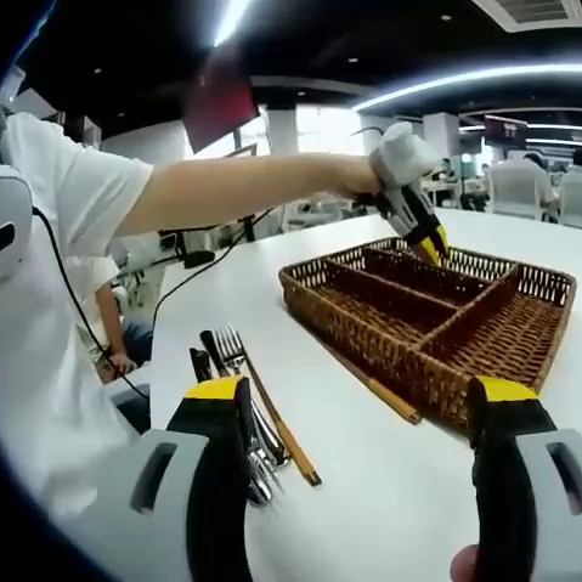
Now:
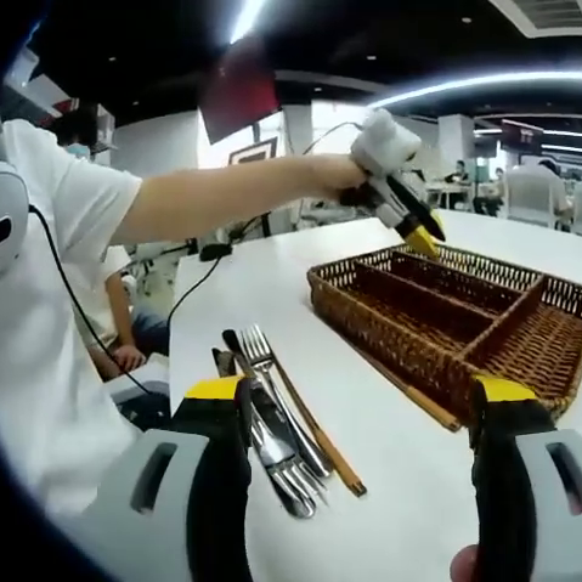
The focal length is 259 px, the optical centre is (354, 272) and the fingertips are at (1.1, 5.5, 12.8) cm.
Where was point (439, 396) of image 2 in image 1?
[399, 388]
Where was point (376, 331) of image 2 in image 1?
[339, 325]
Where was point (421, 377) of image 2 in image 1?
[382, 369]
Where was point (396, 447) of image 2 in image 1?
[354, 438]
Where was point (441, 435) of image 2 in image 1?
[401, 426]
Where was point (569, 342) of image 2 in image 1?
[545, 330]
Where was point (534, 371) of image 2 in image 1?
[505, 361]
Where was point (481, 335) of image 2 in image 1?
[441, 326]
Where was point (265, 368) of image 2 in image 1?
[237, 364]
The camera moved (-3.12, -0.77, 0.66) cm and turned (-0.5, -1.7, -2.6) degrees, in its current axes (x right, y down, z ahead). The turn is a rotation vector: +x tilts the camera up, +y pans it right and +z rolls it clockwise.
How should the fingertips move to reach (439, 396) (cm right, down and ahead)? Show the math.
Same point in image 1: (399, 388)
Lens distortion: too large to triangulate
Estimated depth ≈ 19.1 cm
Right of the camera ≈ 7.1 cm
Down from the camera ≈ 10.5 cm
From the fingertips = (right, down, depth) − fingertips = (7.1, 10.5, 19.1) − (1.1, 5.5, 12.8) = (6.0, 5.0, 6.3) cm
Between the fingers? no
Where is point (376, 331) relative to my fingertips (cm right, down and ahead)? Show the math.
Same point in image 1: (339, 325)
Lens distortion: small
With the camera's turn undone = (339, 325) rotated by (0.5, 1.7, 2.6) degrees = (344, 322)
Shift in x = 344 − 376 = -32 px
Pixels from centre = 344 − 354 = -10 px
Depth = (focal length × move right − pixels from centre × move ahead) / shift = (259 × (-3.12) − (-10) × 0.66) / (-32) = (-808.08 − (-6.6)) / (-32) = -801.48 / (-32) = 25.0 cm
Right of the camera = (x − centre x) × depth / focal length = (376 − 354) × 25.0 / 259 = 2.1 cm
Down from the camera = (y − centre y) × depth / focal length = (331 − 272) × 25.0 / 259 = 5.7 cm
From the fingertips = (right, down, depth) − fingertips = (2.1, 5.7, 25.0) − (1.1, 5.5, 12.8) = (1.0, 0.2, 12.2) cm
Between the fingers? no
